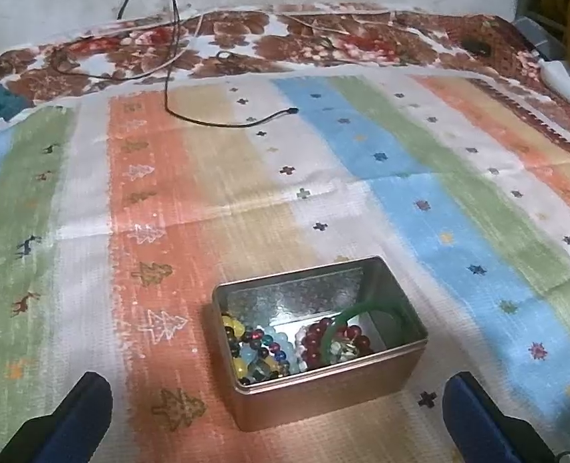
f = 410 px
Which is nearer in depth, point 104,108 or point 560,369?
Closer: point 560,369
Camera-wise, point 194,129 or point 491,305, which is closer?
It looks like point 491,305 is nearer.
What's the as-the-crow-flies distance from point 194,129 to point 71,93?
13.4 inches
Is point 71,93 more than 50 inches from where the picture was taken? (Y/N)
N
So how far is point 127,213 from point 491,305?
Roughly 16.1 inches.
